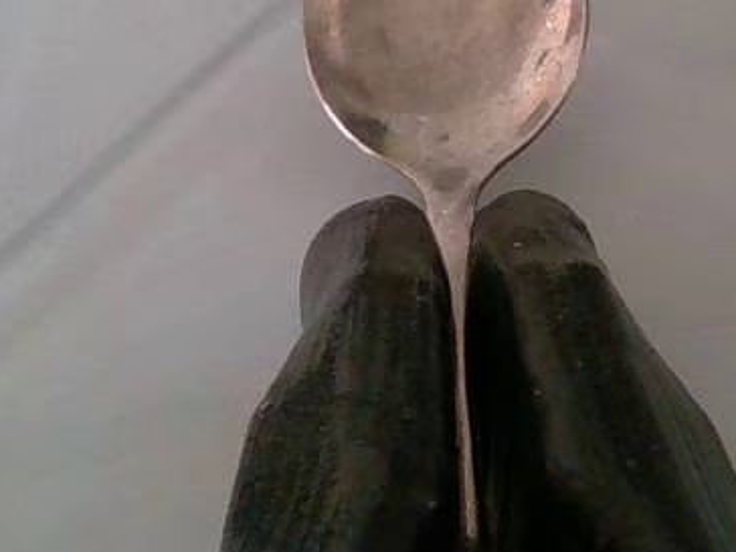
The estimated depth of the spot at (59, 227) from the camera is 12.5 cm.
Measured from the camera, the spot at (15, 312) is 12.0 cm away.
As far as I can tell, the spot at (437, 108) is 11.1 cm from the camera.
From the camera's viewpoint, the closer of the spot at (510, 259) and the spot at (490, 104) is the spot at (510, 259).
Comparing how far the spot at (557, 415) and the spot at (189, 53) are from the camera, the farther is the spot at (189, 53).
